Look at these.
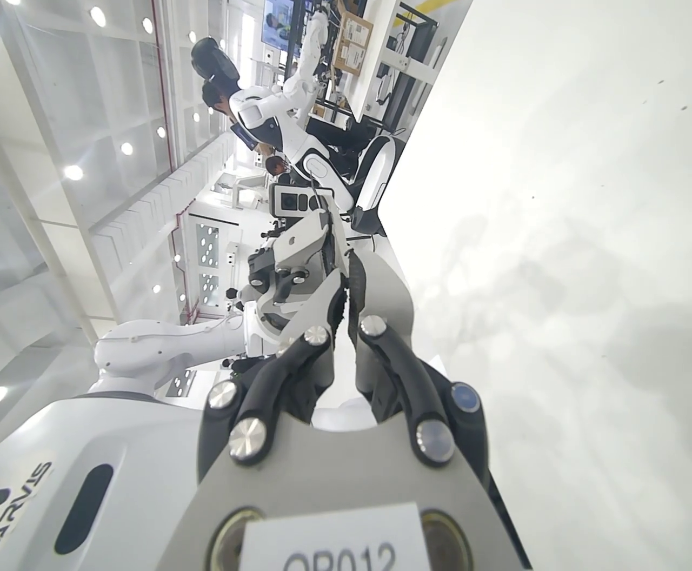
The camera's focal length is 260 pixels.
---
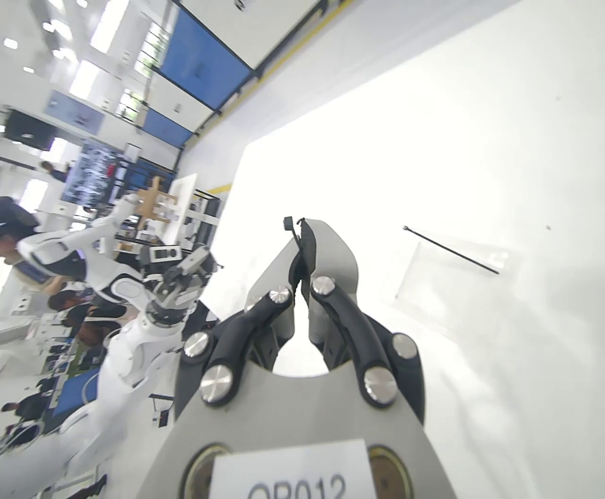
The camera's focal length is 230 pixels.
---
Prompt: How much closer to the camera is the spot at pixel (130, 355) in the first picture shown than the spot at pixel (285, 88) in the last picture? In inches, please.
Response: 66.1 in

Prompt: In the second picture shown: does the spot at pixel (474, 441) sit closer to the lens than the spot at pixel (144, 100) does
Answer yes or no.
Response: yes

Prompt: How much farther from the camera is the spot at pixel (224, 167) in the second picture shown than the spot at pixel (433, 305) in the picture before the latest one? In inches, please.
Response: 97.1 in

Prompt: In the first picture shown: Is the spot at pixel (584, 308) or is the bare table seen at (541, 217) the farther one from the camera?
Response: the bare table seen at (541, 217)

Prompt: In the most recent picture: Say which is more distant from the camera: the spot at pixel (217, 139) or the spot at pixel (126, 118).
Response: the spot at pixel (126, 118)

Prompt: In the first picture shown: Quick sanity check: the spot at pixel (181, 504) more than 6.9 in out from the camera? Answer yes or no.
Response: yes

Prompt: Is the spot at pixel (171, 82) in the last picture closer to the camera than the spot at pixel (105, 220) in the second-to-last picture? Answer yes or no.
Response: yes

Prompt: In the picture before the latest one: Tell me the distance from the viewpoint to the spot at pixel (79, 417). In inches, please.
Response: 12.5 in

